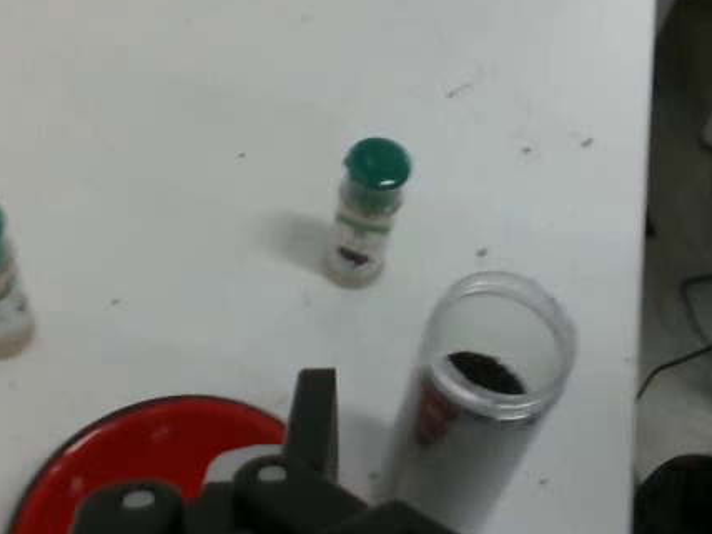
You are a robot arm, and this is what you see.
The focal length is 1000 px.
**Question:** Measure the jar at column 484, row 383 to pixel column 396, row 37, straight line.
a. 82.0 centimeters b. 40.8 centimeters
**Answer:** b.

**Question:** Any idea how far the bowl at column 112, row 466 is from pixel column 559, row 474?
a. 13.9 centimeters b. 24.6 centimeters
**Answer:** b.

**Question:** Distance of the jar at column 484, row 383 from the lens?
a. 41.8 centimeters b. 22.9 centimeters
**Answer:** a.

**Question:** Checking: how far is the bowl at column 112, row 466 from my camera right now?
a. 284.5 centimeters b. 89.5 centimeters c. 50.2 centimeters d. 159.6 centimeters
**Answer:** c.

**Question:** Which is nearer to us in this shot, pixel column 707, row 47 or pixel column 396, row 37?
a. pixel column 707, row 47 b. pixel column 396, row 37
**Answer:** b.

